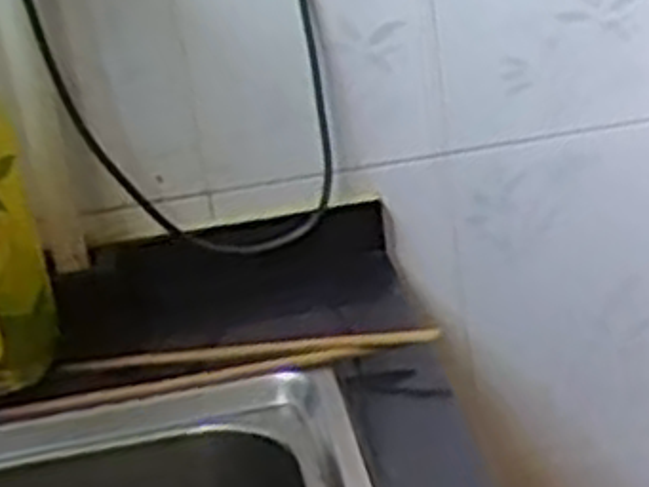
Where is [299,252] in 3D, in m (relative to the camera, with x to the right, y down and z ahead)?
(-0.020, 0.007, 1.010)

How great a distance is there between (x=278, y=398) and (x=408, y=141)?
0.30 metres

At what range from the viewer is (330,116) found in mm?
988

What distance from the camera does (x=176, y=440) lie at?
0.81m

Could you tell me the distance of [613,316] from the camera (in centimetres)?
112.4

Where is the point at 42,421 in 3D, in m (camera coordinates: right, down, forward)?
(-0.182, 0.115, 0.813)

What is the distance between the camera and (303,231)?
101.5 centimetres

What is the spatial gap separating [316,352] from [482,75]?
1.053 feet

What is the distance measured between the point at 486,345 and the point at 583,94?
24.2 cm

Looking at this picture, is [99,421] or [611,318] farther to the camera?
[611,318]

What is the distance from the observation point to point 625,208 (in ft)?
3.50

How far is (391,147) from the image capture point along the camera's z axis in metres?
1.02

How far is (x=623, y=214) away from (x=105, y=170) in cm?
44.7

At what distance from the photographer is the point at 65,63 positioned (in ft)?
3.04

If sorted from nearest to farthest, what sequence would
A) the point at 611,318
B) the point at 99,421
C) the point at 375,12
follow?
1. the point at 99,421
2. the point at 375,12
3. the point at 611,318

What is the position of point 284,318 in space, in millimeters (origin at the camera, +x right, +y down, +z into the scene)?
(-32, 62, 1012)

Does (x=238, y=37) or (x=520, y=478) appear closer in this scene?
(x=238, y=37)

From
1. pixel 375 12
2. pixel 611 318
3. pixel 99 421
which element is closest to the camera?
pixel 99 421

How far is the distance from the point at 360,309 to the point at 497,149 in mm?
178

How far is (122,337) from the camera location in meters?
0.95

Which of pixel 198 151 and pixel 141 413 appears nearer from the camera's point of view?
pixel 141 413

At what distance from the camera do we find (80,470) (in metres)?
0.80

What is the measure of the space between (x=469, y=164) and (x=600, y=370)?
0.851 feet
